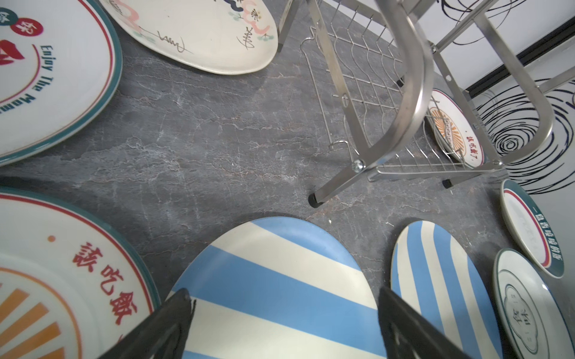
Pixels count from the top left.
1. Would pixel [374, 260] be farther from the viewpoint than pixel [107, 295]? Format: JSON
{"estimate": true}
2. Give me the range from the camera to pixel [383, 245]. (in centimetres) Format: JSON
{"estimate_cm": 25.8}
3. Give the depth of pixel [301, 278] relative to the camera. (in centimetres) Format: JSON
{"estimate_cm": 19.4}
